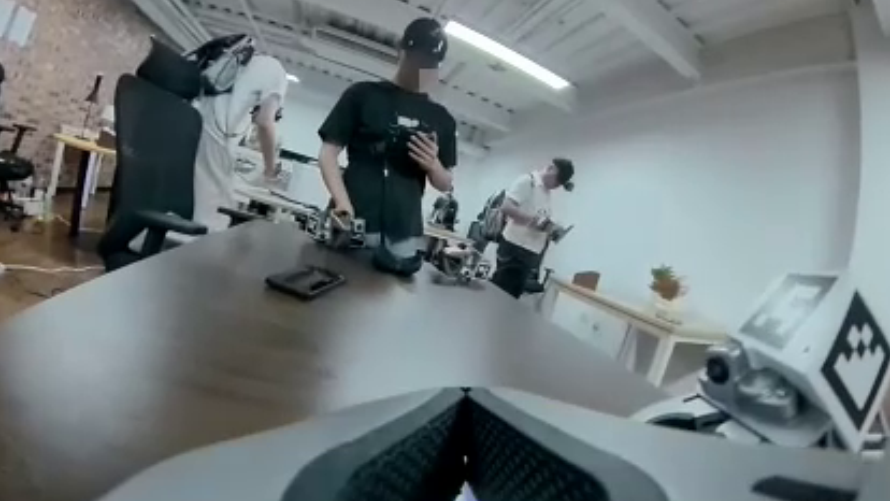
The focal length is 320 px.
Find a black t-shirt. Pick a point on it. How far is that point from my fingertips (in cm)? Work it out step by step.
Where the fingertips would meet: pixel (479, 374), depth ≈ 11.0 cm
Black t-shirt: pixel (390, 160), depth ≈ 107.5 cm
Ahead = object depth - fingertip depth = 107.5 - 11.0 = 96.5 cm
Right of the fingertips ≈ -23.6 cm
Down from the fingertips ≈ -27.4 cm
Total distance = sqrt(ahead^2 + right^2 + down^2) = sqrt(96.5^2 + (-23.6)^2 + (-27.4)^2) = 103.1 cm
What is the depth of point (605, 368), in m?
0.509
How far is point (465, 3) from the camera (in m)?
2.759
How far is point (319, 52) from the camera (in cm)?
379.0
